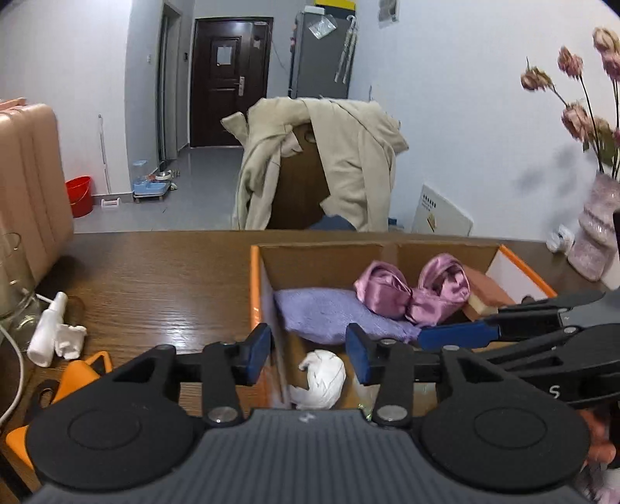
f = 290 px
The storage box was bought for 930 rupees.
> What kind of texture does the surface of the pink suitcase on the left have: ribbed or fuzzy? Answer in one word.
Ribbed
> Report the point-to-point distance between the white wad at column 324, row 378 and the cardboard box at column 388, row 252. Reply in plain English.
Going straight from the white wad at column 324, row 378 to the cardboard box at column 388, row 252 covers 6.4 in.
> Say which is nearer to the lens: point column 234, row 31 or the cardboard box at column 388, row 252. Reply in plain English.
For point column 234, row 31 versus the cardboard box at column 388, row 252, closer to the camera is the cardboard box at column 388, row 252.
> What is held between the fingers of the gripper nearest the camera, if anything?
Nothing that can be seen
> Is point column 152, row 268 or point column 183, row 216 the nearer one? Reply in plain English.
Looking at point column 152, row 268 and point column 183, row 216, what sits nearer the lens is point column 152, row 268.
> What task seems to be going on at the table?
Sorting items in a box
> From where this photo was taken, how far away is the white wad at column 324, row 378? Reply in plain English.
Relative to the camera, the white wad at column 324, row 378 sits at a depth of 8.0 in.
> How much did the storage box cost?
The storage box cost 930 rupees.
